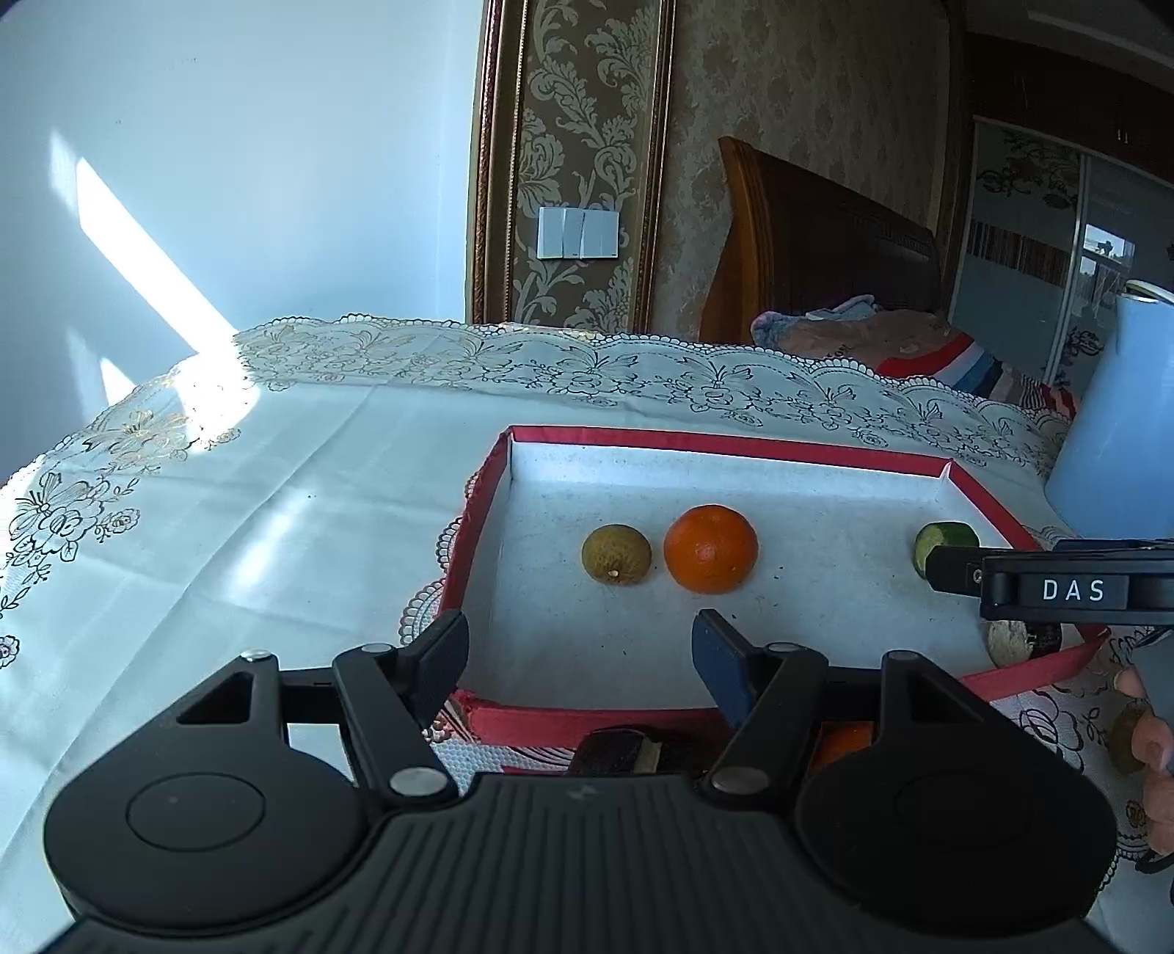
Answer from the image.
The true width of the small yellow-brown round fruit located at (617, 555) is thirty-one millimetres.
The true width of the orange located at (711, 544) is forty-three millimetres.
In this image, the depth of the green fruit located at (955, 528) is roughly two hundred fifty-eight millimetres.
